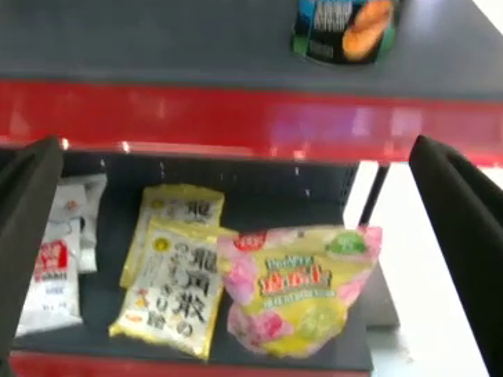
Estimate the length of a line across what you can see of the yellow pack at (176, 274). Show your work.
Real size ≈ 18.2 cm
Edges: (158, 343), (190, 224)
Apparent size = √((190 - 158)² + (343 - 224)²) = 123 px
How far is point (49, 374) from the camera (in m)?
0.594
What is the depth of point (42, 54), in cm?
29.1
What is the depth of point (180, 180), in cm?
77.7
